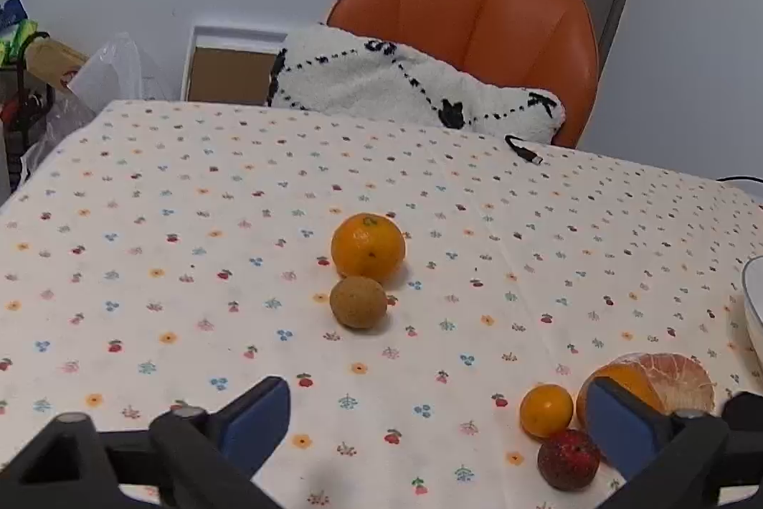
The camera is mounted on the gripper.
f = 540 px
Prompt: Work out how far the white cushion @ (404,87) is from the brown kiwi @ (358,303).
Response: 58.9 cm

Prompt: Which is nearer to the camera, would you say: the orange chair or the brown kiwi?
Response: the brown kiwi

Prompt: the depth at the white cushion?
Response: 75.9 cm

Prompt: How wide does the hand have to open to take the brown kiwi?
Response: 2.7 cm

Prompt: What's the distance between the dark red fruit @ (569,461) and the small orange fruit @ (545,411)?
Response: 2.5 cm

